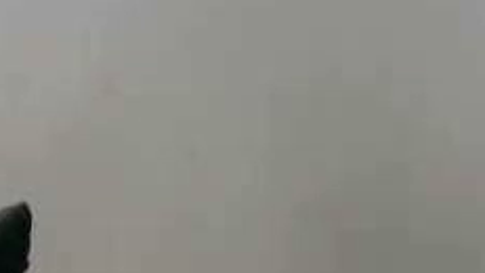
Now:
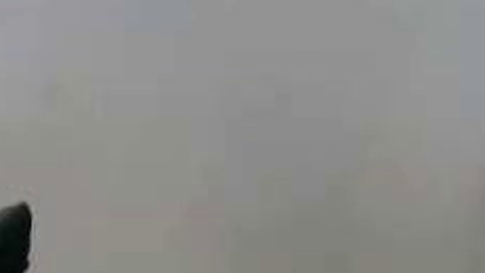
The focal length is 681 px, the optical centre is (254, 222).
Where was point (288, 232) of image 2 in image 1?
[342, 204]
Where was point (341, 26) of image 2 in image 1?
[395, 4]
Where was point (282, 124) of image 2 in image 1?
[337, 100]
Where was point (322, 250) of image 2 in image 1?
[375, 222]
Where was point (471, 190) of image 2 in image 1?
out of view
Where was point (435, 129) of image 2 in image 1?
out of view
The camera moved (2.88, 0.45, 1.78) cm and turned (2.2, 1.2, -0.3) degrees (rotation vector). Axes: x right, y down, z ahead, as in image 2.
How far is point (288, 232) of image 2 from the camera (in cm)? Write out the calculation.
Same point in image 1: (342, 204)
Lens distortion: small
Without the rotation = (342, 204) rotated by (-2.2, -1.2, 0.3) degrees = (328, 231)
Shift in x = 328 - 288 = 40 px
Pixels from centre = 328 - 254 = 74 px
Depth = (focal length * move right - pixels from centre * move ahead) / shift = (681 * 2.88 - 74 * 1.78) / 40 = (1961.28 - 131.72) / 40 = 1829.56 / 40 = 45.7 cm
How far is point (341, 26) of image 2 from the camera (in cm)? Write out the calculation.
Same point in image 1: (395, 4)
Lens distortion: small, but non-square pixels can throw off triangulation
Depth ≈ 43.6 cm
